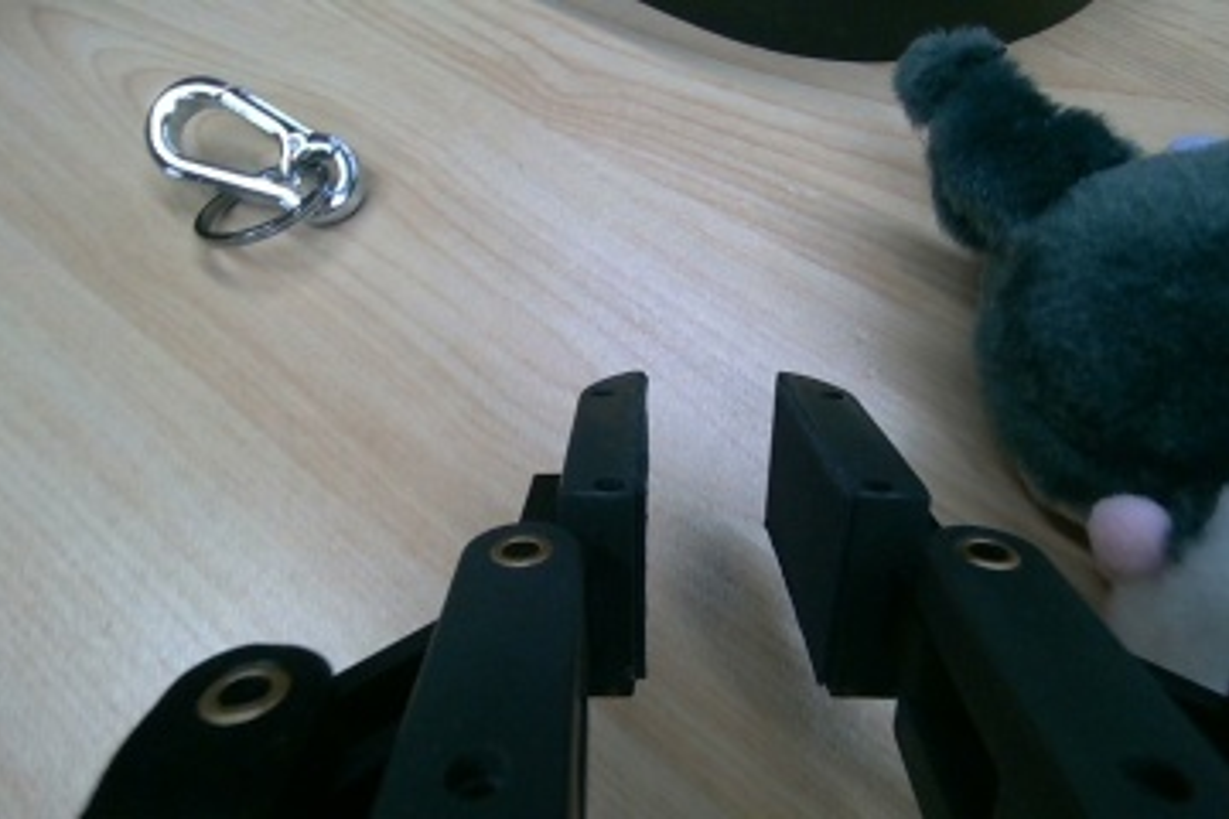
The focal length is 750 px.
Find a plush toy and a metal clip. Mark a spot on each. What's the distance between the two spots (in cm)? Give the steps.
Plush toy: at (1172, 329), depth ≈ 9.0 cm
Metal clip: at (308, 185), depth ≈ 15.9 cm
Difference in the image plane ≈ 14.2 cm
Depth difference = 15.9 - 9.0 = 6.9 cm
Total distance = √(difference in the image plane² + depth difference²) = √(14.2² + 6.9²) = 15.8 cm
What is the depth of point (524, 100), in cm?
17.5
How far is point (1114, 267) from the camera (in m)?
0.095
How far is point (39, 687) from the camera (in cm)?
11.7
